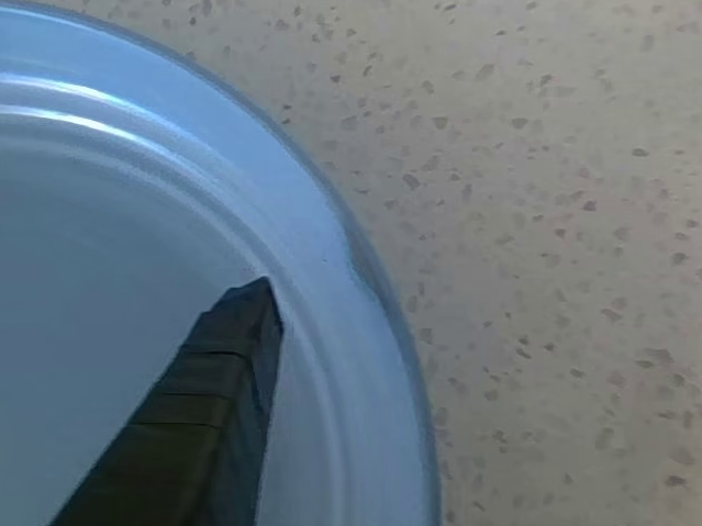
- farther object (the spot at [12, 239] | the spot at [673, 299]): The spot at [12, 239]
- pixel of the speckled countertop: [644, 135]
